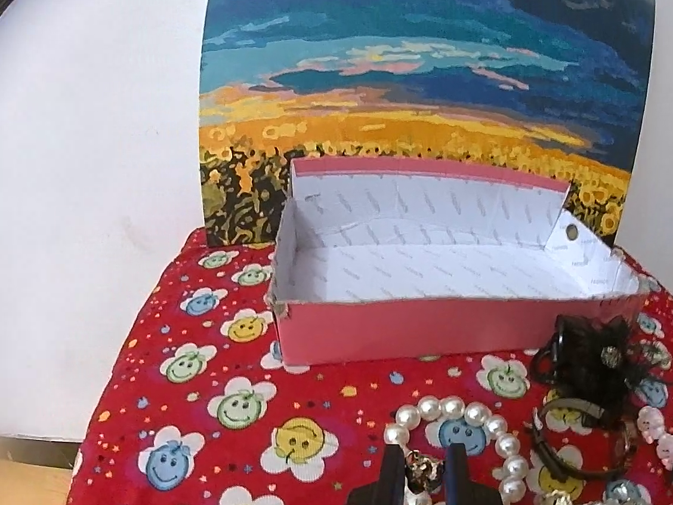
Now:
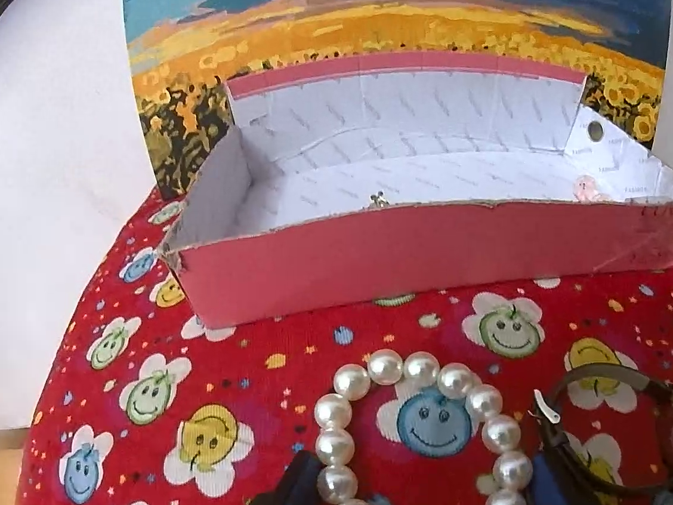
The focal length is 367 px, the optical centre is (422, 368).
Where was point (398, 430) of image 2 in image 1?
[439, 439]
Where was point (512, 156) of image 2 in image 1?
[504, 250]
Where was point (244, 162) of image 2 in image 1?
[294, 230]
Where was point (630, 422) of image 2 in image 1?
[588, 441]
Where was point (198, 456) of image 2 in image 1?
[292, 453]
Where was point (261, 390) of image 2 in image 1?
[340, 410]
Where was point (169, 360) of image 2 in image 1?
[254, 383]
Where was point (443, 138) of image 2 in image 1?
[453, 232]
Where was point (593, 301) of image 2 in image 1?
hidden
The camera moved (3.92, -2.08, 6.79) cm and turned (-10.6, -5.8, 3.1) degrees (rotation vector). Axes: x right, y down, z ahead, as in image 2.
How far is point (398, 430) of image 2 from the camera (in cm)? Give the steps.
Match in image 1: (439, 439)
Lens distortion: small
Corrected for the turn = (439, 439) rotated by (10.6, 5.8, -3.1) degrees = (478, 369)
Shift in x = 478 − 398 = 80 px
Pixels from centre = 478 − 422 = 56 px
Depth = (focal length × move right − pixels from centre × move ahead) ÷ shift = (367 × 3.92 − 56 × 6.79) ÷ 80 = (1438.64 − 380.24) ÷ 80 = 1058.4 ÷ 80 = 13.2 cm
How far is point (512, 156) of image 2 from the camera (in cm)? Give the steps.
Match in image 1: (504, 250)
Lens distortion: too large to triangulate
Estimated depth ≈ 26.0 cm
